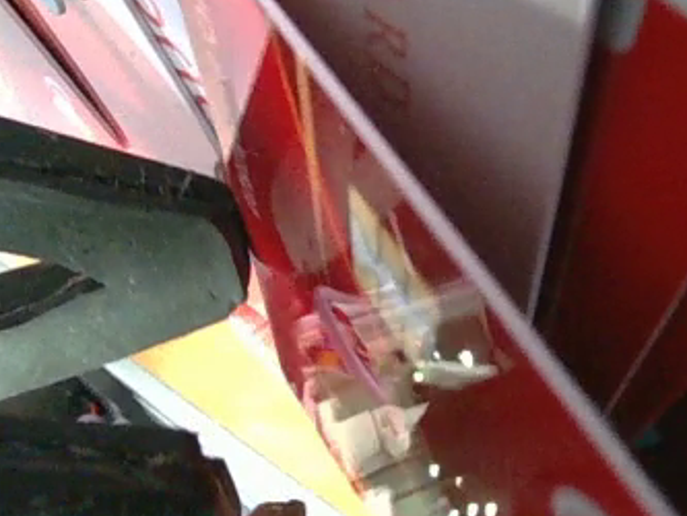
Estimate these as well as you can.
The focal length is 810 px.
<question>Please report the distance between the lens and the spot at x=147, y=438.
A. 6.8 in
B. 4.0 in
C. 2.4 in</question>
<answer>C.</answer>
<question>How far is the spot at x=277, y=296 from the spot at x=131, y=498?
A. 1.5 in
B. 3.2 in</question>
<answer>A.</answer>
<question>Compute the norm of the vector from the spot at x=312, y=261 to the spot at x=36, y=360.
A. 0.9 in
B. 1.6 in</question>
<answer>B.</answer>
<question>Please determine how far apart the spot at x=79, y=207 and the spot at x=147, y=438 are.
A. 1.5 in
B. 3.5 in
C. 2.3 in
D. 1.0 in</question>
<answer>D.</answer>
<question>The spot at x=131, y=498 is how far from the camera?
A. 1.0 in
B. 2.3 in</question>
<answer>B.</answer>
<question>The spot at x=277, y=296 farther than the spot at x=343, y=236 by?
A. 1.1 in
B. 0.7 in</question>
<answer>A.</answer>
